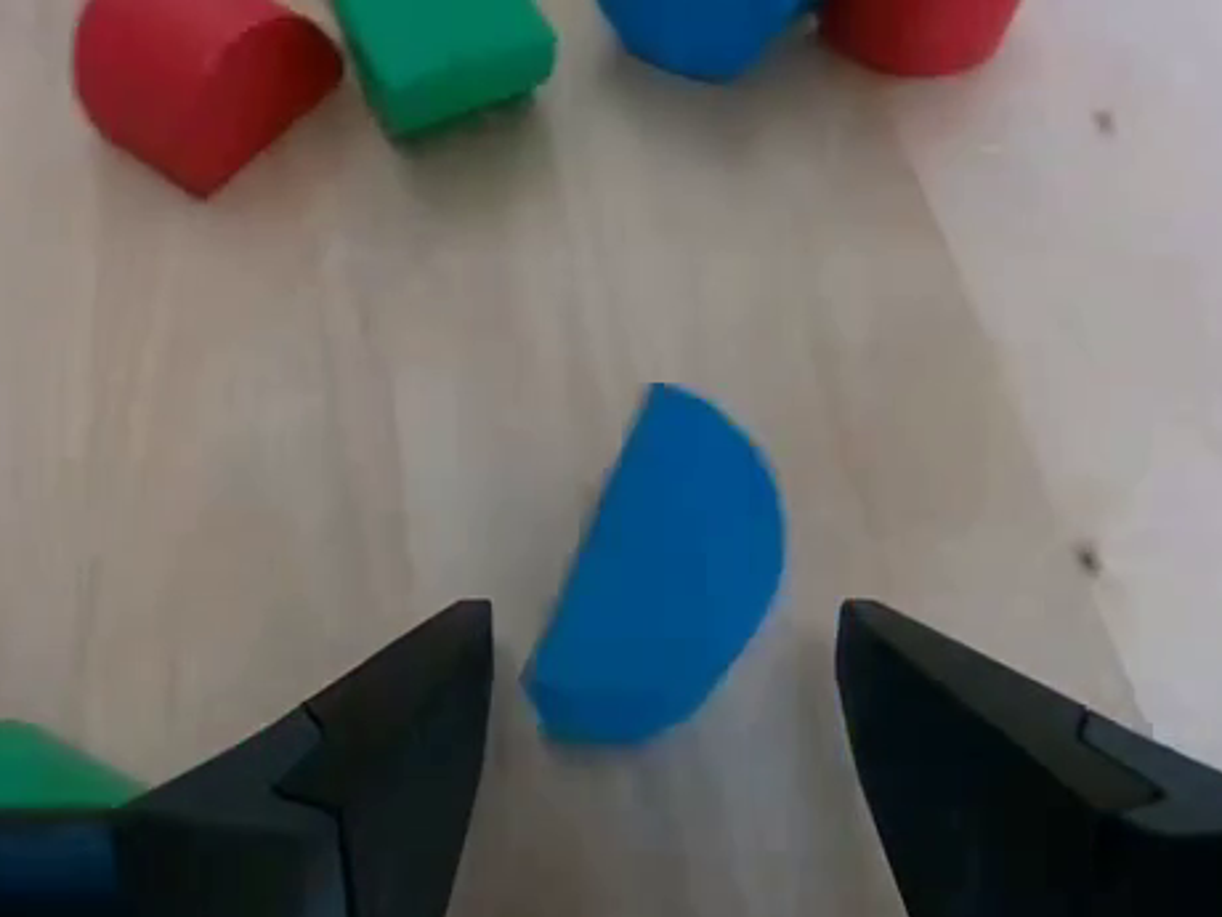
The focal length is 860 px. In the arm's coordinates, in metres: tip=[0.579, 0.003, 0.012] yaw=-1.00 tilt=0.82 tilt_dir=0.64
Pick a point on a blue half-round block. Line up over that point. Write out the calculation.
Blue half-round block: pixel (628, 628)
Spot straight below the gripper: (669, 628)
Offset right in the picture ≈ -0.005 m
Offset up in the picture ≈ -0.002 m
Picture right, in the arm's axes = (cos(yaw), sin(yaw)) = (cos(-1.00), sin(-1.00)) = (0.540, -0.841)
Picture up, in the arm's axes = (-sin(yaw), cos(yaw)) = (0.841, 0.540)
Move = offset right · picture right + offset up · picture up = -0.005 · (0.540, -0.841) + (-0.002) · (0.841, 0.540) = (-0.004, 0.003) m
New position = tip + move = (0.579, 0.003) + (-0.004, 0.003) = (0.575, 0.006) m
Distance to move = √((-0.004)² + 0.003²) = 0.005 m
Lined up to begin with (within 0.02 m)? 0.005 < 0.02, so yes
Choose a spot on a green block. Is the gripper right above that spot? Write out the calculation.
Green block: pixel (452, 54)
Spot straight below the gripper: (669, 628)
Offset right in the picture ≈ -0.031 m
Offset up in the picture ≈ 0.089 m
Picture right, in the arm's axes = (cos(yaw), sin(yaw)) = (cos(-1.00), sin(-1.00)) = (0.540, -0.841)
Picture up, in the arm's axes = (-sin(yaw), cos(yaw)) = (0.841, 0.540)
Move = offset right · picture right + offset up · picture up = -0.031 · (0.540, -0.841) + 0.089 · (0.841, 0.540) = (0.058, 0.074) m
New position = tip + move = (0.579, 0.003) + (0.058, 0.074) = (0.637, 0.077) m
Distance to move = √(0.058² + 0.074²) = 0.094 m
Lined up (within 0.02 m)? 0.094 ≥ 0.02, so no
